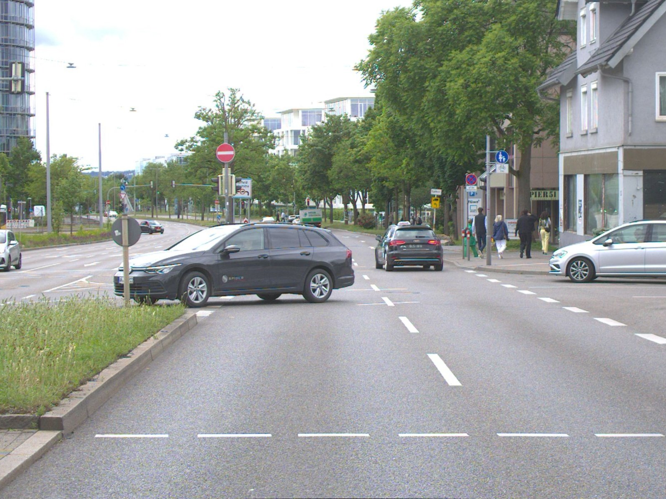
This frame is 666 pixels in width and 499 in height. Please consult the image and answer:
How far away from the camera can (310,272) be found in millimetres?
25749

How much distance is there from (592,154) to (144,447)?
42680mm

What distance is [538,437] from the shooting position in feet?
33.5

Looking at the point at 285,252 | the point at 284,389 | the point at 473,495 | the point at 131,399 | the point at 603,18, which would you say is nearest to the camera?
the point at 473,495

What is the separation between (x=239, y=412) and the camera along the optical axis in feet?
37.1

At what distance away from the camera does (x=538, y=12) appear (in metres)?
58.8

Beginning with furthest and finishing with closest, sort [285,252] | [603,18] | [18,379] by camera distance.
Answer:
[603,18] → [285,252] → [18,379]

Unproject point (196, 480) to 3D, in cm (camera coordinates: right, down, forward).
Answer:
(-80, 135, 840)

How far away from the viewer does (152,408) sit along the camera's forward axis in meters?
11.5

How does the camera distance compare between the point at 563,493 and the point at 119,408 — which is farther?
the point at 119,408

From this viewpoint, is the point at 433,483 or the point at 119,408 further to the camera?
the point at 119,408

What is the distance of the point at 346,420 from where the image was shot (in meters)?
10.9

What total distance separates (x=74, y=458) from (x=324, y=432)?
1.99 meters

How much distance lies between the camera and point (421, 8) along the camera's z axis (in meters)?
61.7

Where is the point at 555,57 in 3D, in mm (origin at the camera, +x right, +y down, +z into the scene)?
(9260, -7979, 59337)

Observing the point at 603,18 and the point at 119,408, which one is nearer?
the point at 119,408

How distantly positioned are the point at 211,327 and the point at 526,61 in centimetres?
3990

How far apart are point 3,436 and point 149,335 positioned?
6.08 meters

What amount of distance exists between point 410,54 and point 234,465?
53.6 m

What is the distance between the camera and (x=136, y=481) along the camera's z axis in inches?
332

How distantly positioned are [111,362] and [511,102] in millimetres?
53749

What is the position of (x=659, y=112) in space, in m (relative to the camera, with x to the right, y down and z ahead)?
(9.97, -4.17, 43.48)

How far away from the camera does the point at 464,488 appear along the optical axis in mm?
8231
